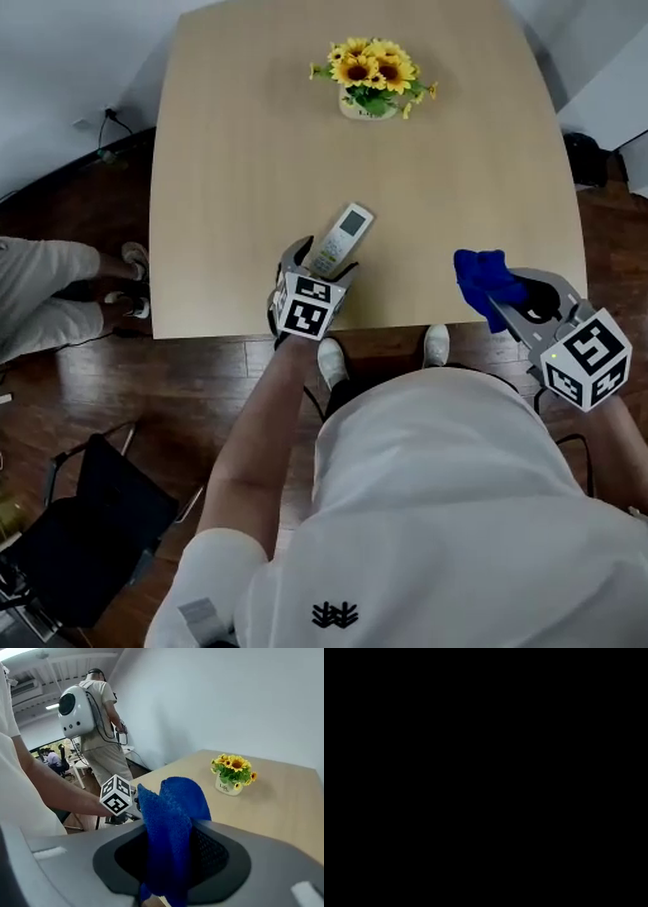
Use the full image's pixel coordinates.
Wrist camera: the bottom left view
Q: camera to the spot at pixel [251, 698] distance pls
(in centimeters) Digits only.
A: 51.5
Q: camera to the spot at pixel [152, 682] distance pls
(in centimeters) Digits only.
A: 115.7
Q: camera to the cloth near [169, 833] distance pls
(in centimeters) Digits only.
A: 8.4
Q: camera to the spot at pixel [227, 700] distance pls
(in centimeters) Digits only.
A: 64.9
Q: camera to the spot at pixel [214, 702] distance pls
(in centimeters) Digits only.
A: 73.3
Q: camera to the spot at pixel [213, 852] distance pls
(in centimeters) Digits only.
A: 6.8
